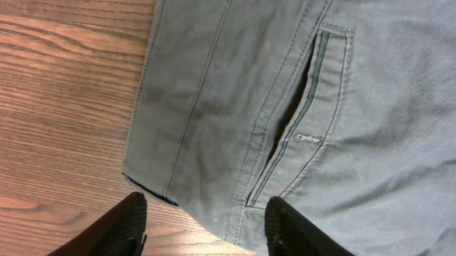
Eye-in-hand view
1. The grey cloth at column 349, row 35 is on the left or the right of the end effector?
Right
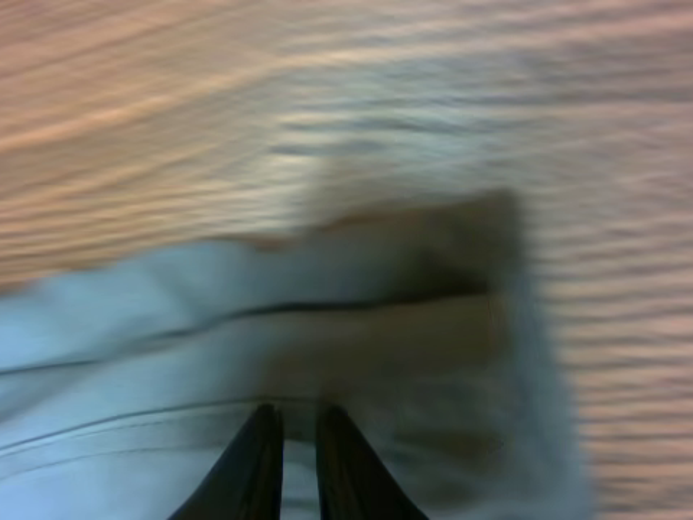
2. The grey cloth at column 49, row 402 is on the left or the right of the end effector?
Left
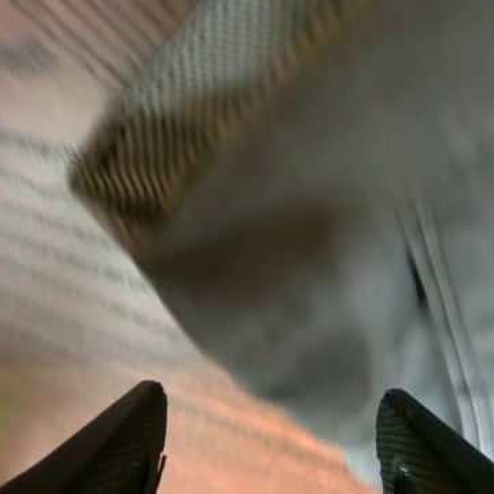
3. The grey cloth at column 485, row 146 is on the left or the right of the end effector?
Right
